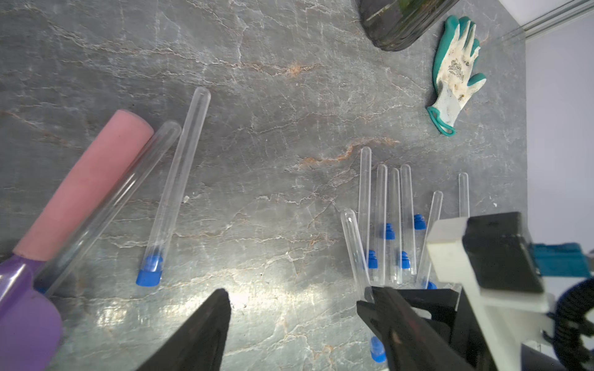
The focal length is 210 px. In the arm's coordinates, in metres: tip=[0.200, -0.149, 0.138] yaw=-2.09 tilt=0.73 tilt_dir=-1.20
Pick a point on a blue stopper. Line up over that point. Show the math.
Blue stopper: at (419, 220)
Where the gripper would land: (238, 248)
Gap right in the picture ≈ 0.261 m
Gap up in the picture ≈ 0.013 m
Picture right, in the arm's axes = (cos(yaw), sin(yaw)) = (cos(-2.09), sin(-2.09)) = (-0.496, -0.868)
Picture up, in the arm's axes = (-sin(yaw), cos(yaw)) = (0.868, -0.496)
Move = gap right × picture right + gap up × picture up = 0.261 × (-0.496, -0.868) + 0.013 × (0.868, -0.496) = (-0.118, -0.233) m
Goal = tip + move = (0.200, -0.149) + (-0.118, -0.233) = (0.082, -0.382) m
Distance to move = √((-0.118)² + (-0.233)²) = 0.261 m
Lined up before moving (within 0.02 m)? 0.261 ≥ 0.02, so no
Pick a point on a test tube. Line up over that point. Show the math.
Test tube: at (421, 282)
Where the gripper would land: (238, 248)
Gap right in the picture ≈ 0.278 m
Gap up in the picture ≈ -0.077 m
Picture right, in the arm's axes = (cos(yaw), sin(yaw)) = (cos(-2.09), sin(-2.09)) = (-0.496, -0.868)
Picture up, in the arm's axes = (-sin(yaw), cos(yaw)) = (0.868, -0.496)
Move = gap right × picture right + gap up × picture up = 0.278 × (-0.496, -0.868) + (-0.077) × (0.868, -0.496) = (-0.205, -0.203) m
Goal = tip + move = (0.200, -0.149) + (-0.205, -0.203) = (-0.005, -0.352) m
Distance to move = √((-0.205)² + (-0.203)²) = 0.289 m
Lined up before moving (within 0.02 m)? 0.289 ≥ 0.02, so no
